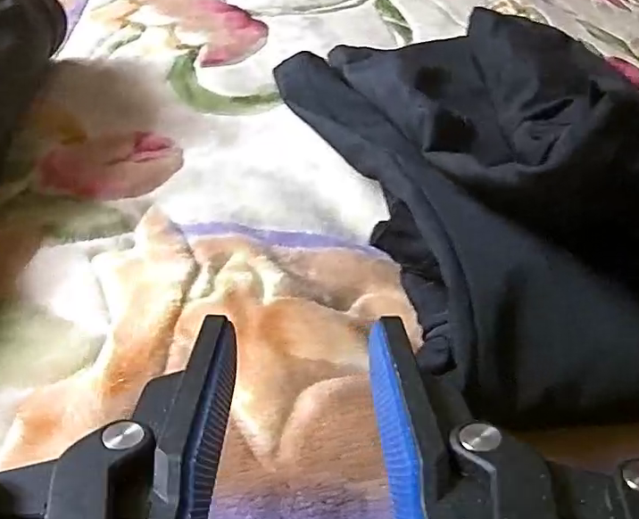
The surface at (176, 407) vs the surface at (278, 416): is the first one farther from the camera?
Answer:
No.
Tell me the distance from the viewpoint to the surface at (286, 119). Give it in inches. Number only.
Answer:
13.8
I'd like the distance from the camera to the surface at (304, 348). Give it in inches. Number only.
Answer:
7.8
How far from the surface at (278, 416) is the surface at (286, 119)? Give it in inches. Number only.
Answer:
8.9
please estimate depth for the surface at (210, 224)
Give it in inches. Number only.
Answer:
10.5
